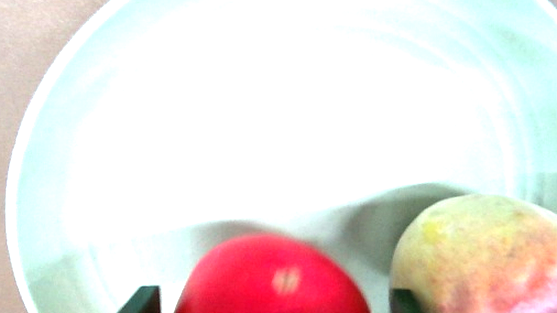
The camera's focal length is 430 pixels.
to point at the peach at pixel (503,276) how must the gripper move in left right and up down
Right by 7.0 cm / up by 2.3 cm
